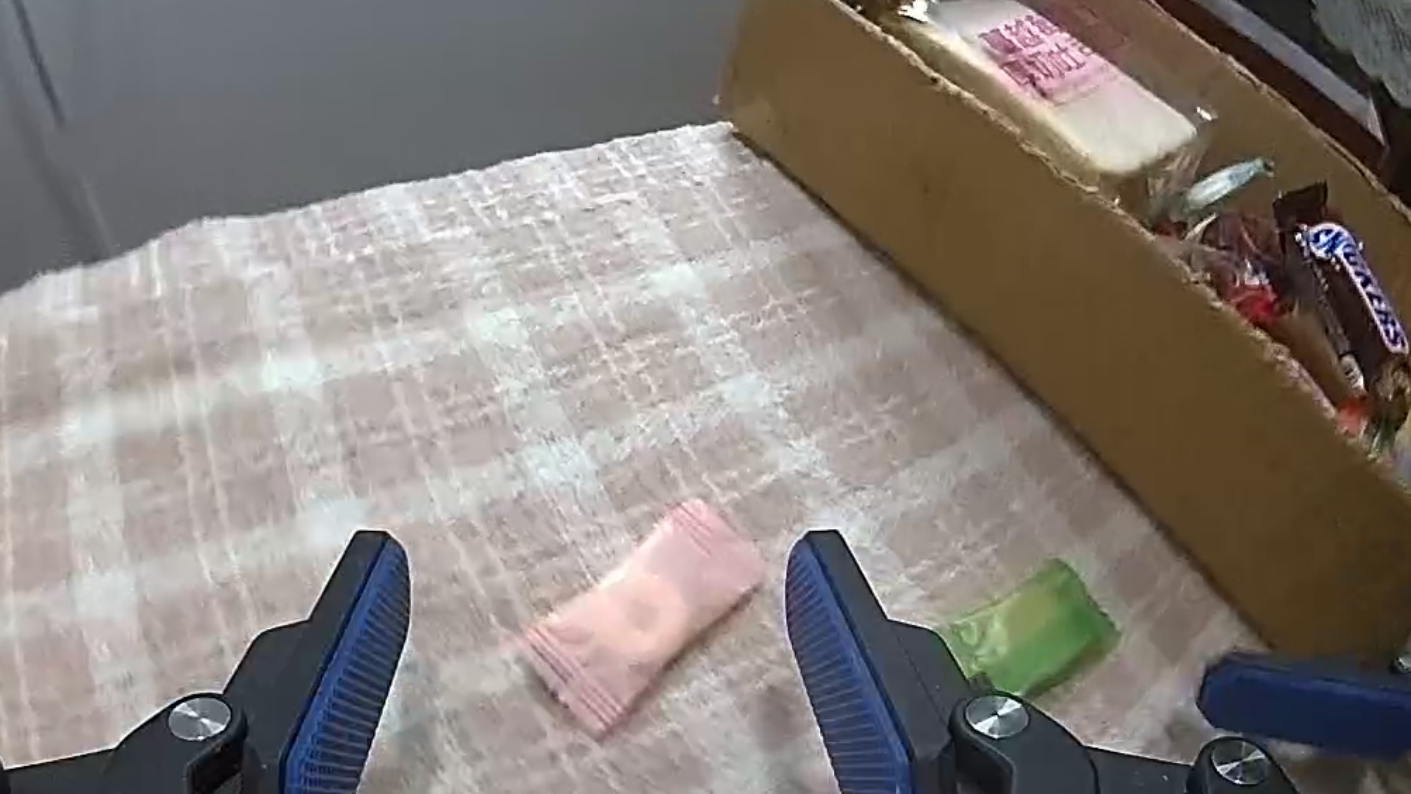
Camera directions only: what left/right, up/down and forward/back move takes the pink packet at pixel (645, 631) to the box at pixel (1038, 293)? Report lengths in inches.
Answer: 3.8 in to the right; 2.4 in up; 1.5 in forward.
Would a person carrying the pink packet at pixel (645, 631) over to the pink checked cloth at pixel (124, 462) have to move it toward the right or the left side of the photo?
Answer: Left.
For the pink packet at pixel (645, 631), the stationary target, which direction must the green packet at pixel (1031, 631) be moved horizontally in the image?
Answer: Left.
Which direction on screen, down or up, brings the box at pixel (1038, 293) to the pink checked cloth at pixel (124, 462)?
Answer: Down.
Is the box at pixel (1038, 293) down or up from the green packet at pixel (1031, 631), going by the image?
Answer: Up.
